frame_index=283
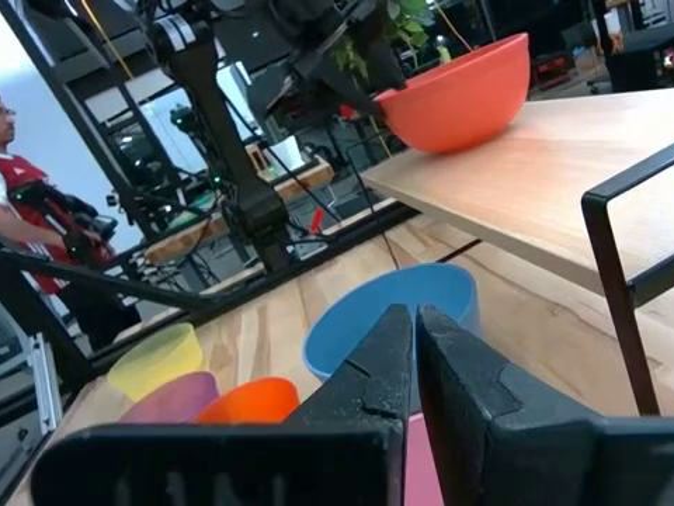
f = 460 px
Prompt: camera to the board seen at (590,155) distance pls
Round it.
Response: 10 in

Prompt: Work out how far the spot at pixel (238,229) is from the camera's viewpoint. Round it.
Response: 30 in

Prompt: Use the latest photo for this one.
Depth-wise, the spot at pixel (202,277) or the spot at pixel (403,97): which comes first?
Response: the spot at pixel (403,97)

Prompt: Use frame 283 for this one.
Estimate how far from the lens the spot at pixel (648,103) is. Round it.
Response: 12 in

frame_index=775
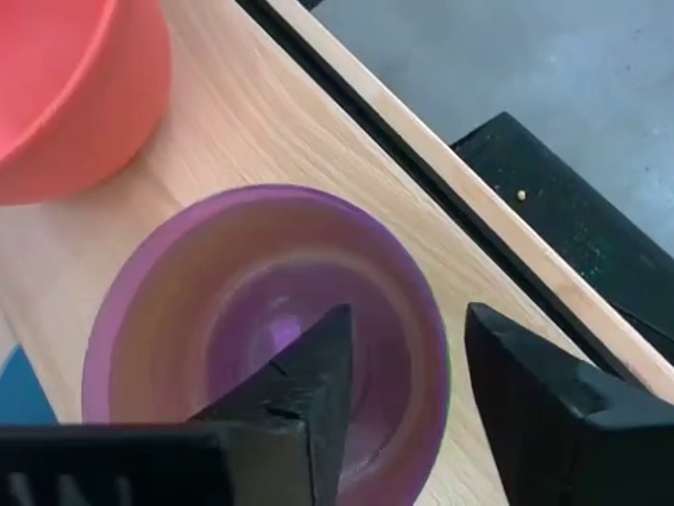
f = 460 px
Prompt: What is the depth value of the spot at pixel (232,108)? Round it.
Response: 10 in

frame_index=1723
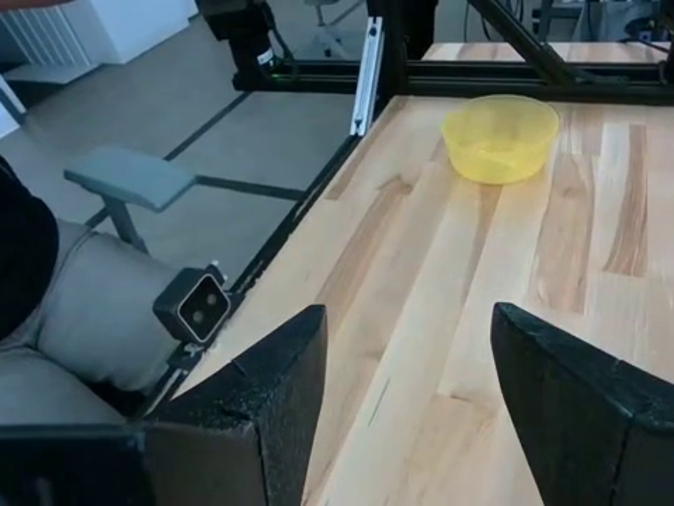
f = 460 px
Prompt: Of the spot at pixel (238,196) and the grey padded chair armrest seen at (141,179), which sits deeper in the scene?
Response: the spot at pixel (238,196)

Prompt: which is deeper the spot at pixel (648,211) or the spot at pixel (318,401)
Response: the spot at pixel (648,211)

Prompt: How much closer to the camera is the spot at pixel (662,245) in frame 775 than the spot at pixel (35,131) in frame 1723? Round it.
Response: 88 in

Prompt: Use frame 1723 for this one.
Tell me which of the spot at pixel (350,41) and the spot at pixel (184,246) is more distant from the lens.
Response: the spot at pixel (350,41)

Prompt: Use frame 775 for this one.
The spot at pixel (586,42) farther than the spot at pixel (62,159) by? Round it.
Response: 37 in

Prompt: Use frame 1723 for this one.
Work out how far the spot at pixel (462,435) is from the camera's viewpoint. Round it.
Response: 11 in

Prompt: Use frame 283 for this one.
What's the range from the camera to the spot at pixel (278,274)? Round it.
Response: 30 in

